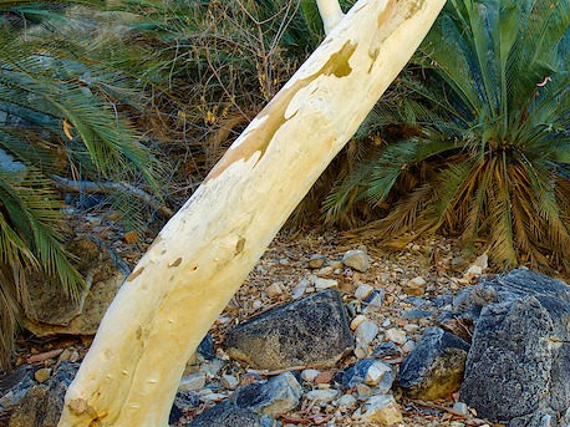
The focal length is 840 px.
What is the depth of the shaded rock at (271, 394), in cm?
376.6
